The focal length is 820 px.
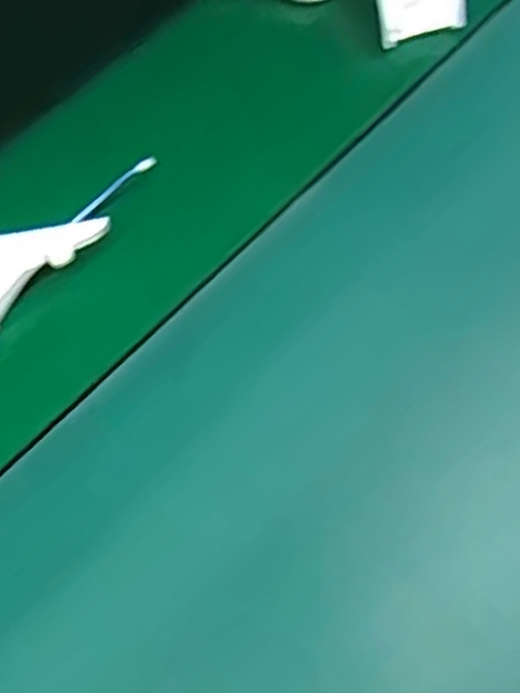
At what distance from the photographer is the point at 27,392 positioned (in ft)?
1.539

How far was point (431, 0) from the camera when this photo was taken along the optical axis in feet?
1.398

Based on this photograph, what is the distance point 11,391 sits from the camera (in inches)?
18.20

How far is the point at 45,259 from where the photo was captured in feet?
1.167

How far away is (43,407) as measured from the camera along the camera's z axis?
474mm

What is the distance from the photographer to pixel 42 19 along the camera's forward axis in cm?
70.4

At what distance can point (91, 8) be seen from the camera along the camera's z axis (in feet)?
2.279

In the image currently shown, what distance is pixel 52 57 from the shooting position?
28.49 inches
